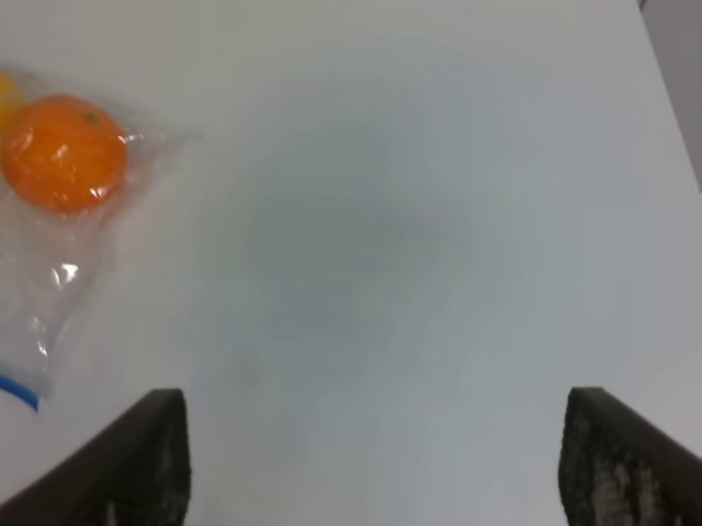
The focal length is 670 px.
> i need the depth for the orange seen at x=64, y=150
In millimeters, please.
416 millimeters
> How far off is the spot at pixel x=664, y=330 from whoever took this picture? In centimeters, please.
43.5 centimeters
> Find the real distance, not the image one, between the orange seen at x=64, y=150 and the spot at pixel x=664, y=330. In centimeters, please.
39.6 centimeters
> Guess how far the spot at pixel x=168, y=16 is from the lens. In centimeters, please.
56.1 centimeters
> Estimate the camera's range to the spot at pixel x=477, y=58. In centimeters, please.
55.4 centimeters
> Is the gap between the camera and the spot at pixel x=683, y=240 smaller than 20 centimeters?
nope
